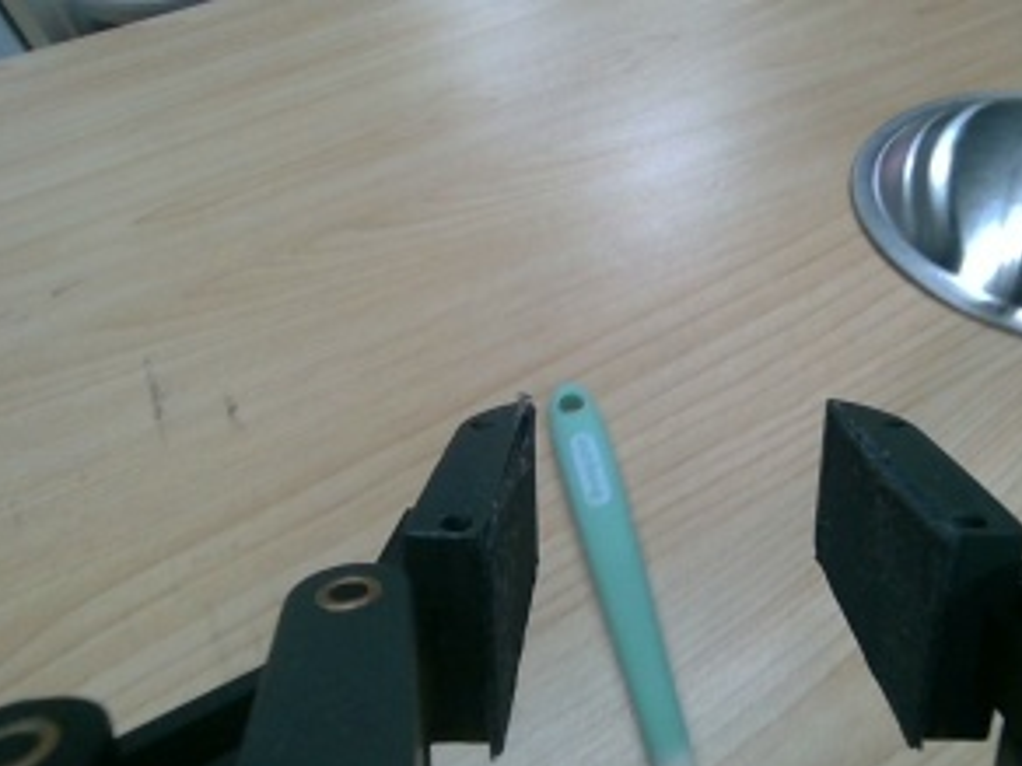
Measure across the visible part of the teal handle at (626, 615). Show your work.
Actual span ~ 1.3 cm
Edge pixels: (602, 622), (656, 607)
Apparent span = sqrt((656 - 602)**2 + (622 - 607)**2) = 56 px
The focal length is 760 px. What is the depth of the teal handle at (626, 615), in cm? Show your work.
Distance = focal length * actual span / apparent span = 760 * 1.3 / 56 = 17.6 cm
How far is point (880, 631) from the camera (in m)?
0.086
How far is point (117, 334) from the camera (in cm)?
25.5
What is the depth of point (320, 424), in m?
0.228
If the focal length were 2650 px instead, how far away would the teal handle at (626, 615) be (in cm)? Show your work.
Distance = focal length * actual span / apparent span = 2650 * 1.3 / 56 = 61.5 cm
